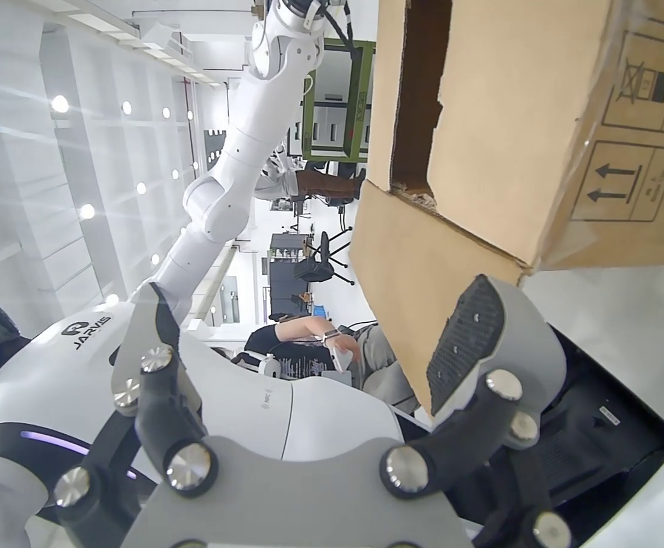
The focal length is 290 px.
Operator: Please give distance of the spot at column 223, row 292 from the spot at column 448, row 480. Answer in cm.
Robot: Going straight from the spot at column 223, row 292 to the spot at column 448, row 480 covers 658.7 centimetres.
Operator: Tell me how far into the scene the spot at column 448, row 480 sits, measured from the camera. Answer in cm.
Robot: The depth at the spot at column 448, row 480 is 5.7 centimetres.
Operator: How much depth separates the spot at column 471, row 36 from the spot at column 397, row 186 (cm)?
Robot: Along the optical axis, the spot at column 397, row 186 lies beyond the spot at column 471, row 36 by 14.3 centimetres.
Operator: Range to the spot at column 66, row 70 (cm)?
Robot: The spot at column 66, row 70 is at a depth of 343.8 centimetres.
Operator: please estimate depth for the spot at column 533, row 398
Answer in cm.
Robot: The depth of the spot at column 533, row 398 is 7.6 centimetres.
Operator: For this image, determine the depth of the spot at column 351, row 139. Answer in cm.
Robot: Seen from the camera, the spot at column 351, row 139 lies at a depth of 187.5 centimetres.
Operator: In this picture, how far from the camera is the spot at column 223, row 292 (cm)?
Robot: In camera coordinates, the spot at column 223, row 292 has a depth of 615.1 centimetres.
